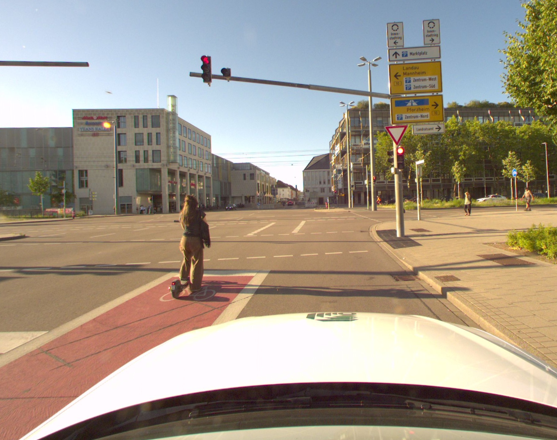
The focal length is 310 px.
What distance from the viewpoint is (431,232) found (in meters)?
11.3

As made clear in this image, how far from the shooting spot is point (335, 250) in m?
8.75

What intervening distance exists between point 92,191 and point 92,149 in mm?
8164

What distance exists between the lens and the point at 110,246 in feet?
37.8

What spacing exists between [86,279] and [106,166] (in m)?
67.7

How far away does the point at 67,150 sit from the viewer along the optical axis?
67.3m

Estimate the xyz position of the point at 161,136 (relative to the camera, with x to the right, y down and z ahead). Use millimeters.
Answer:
(-22837, -16727, 65246)

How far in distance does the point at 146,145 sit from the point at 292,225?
188ft

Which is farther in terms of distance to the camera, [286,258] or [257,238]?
[257,238]

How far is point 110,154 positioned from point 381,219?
62935 mm

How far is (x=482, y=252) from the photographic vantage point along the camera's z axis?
676 centimetres

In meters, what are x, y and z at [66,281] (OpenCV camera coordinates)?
(-3.93, 1.12, 6.68)

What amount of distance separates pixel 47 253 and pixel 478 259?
468 inches

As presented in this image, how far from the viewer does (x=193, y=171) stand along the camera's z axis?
78.9 meters

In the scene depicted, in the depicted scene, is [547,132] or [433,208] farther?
[433,208]

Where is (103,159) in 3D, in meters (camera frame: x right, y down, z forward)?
(-33.74, -12.09, 66.42)

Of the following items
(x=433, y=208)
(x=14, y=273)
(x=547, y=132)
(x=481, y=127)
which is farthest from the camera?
(x=481, y=127)

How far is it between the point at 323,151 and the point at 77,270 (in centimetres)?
2903

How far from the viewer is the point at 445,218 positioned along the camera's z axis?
58.3 feet

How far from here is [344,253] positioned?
26.8ft

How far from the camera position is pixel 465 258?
636 centimetres

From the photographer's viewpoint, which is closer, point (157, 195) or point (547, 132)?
point (547, 132)

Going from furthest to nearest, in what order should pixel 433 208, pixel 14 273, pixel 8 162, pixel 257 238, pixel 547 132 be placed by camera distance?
1. pixel 8 162
2. pixel 433 208
3. pixel 257 238
4. pixel 14 273
5. pixel 547 132
